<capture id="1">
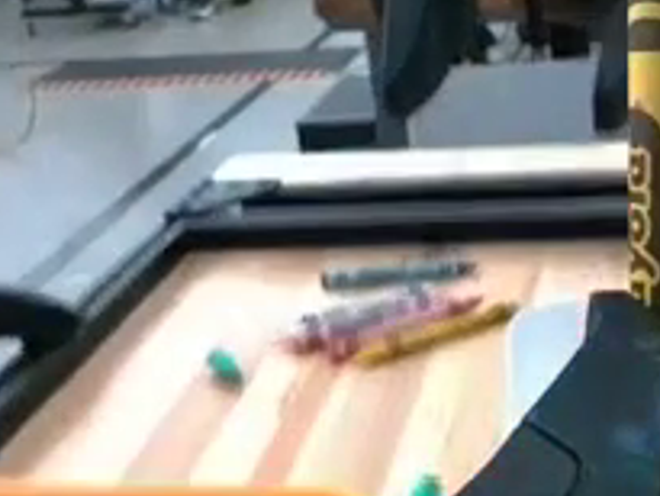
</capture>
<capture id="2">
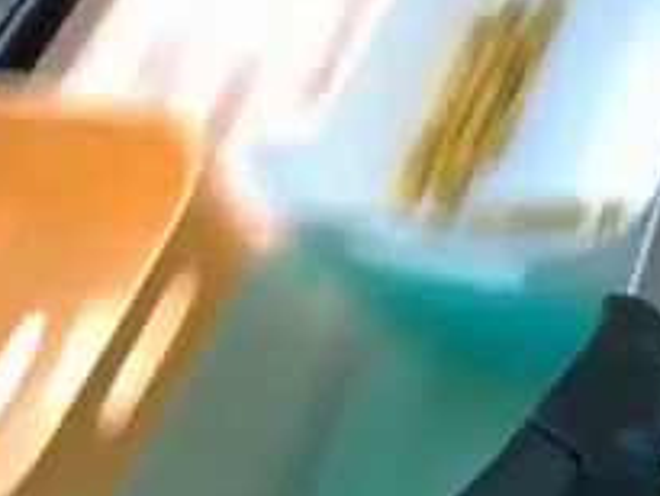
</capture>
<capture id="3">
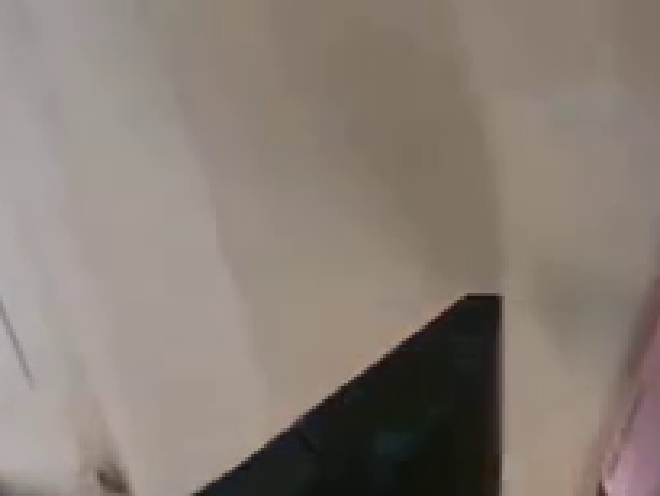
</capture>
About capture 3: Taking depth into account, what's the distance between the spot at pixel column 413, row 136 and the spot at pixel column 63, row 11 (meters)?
0.03 m

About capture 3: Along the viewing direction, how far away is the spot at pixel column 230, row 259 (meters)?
0.11 m

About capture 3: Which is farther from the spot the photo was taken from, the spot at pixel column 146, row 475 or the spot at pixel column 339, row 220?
The spot at pixel column 146, row 475

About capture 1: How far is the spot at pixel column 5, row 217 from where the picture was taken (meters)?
3.46 m

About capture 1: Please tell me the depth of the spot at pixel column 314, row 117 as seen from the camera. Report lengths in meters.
2.27 m

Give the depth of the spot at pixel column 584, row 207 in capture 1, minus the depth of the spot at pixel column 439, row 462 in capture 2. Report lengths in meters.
0.31 m

